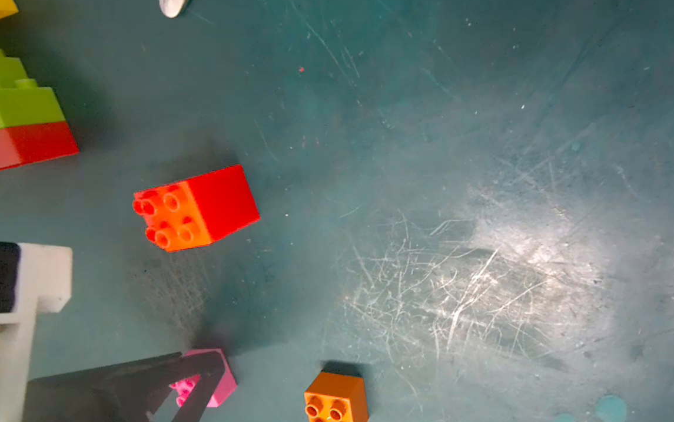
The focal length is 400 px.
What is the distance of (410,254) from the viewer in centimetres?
21.2

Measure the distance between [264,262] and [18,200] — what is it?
210 millimetres

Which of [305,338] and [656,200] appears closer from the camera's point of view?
[656,200]

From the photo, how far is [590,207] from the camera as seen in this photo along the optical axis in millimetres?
160

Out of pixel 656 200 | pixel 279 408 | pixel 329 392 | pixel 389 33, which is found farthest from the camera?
pixel 279 408

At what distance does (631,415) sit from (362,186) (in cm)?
18.3

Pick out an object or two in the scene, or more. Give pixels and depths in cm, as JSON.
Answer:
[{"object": "orange brick", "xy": [337, 407], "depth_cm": 24.0}, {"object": "red brick", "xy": [197, 205], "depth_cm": 23.0}]

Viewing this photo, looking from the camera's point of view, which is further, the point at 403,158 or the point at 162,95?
the point at 162,95

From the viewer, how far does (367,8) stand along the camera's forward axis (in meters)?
0.19

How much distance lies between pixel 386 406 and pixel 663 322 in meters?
0.17

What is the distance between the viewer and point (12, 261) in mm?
204

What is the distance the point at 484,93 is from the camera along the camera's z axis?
0.566ft

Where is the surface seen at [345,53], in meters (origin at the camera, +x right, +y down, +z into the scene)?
(0.006, -0.071, 0.201)

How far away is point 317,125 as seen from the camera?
219mm

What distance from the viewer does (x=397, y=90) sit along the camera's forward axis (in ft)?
0.63

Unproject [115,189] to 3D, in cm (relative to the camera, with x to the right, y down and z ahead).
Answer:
(-14.0, -1.2, 30.5)

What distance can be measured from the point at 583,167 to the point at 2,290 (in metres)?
0.25

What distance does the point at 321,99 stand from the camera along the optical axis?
21.4cm
